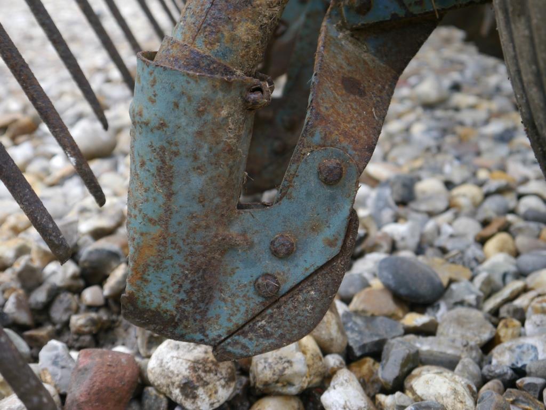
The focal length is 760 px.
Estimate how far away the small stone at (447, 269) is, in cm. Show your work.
Opposite edges: (423, 258), (471, 274)
True size ≈ 4.1 cm
Size in the image = √((471 - 423)² + (274 - 258)²) = 51 px
Distance = focal length × true size / size in the image = 760 × 4.1 / 51 = 61.1 cm
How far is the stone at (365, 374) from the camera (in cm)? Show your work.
Opposite edges: (356, 360), (378, 392)
True size ≈ 2.5 cm
Size in the image = √((378 - 356)² + (392 - 360)²) = 39 px
Distance = focal length × true size / size in the image = 760 × 2.5 / 39 = 48.7 cm
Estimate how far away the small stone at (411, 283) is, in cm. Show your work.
Opposite edges: (380, 261), (440, 297)
True size ≈ 6.3 cm
Size in the image = √((440 - 380)² + (297 - 261)²) = 70 px
Distance = focal length × true size / size in the image = 760 × 6.3 / 70 = 68.4 cm
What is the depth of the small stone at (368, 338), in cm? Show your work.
Opposite edges: (345, 332), (404, 332)
True size ≈ 4.0 cm
Size in the image = 404 - 345 = 59 px
Distance = focal length × true size / size in the image = 760 × 4.0 / 59 = 51.5 cm
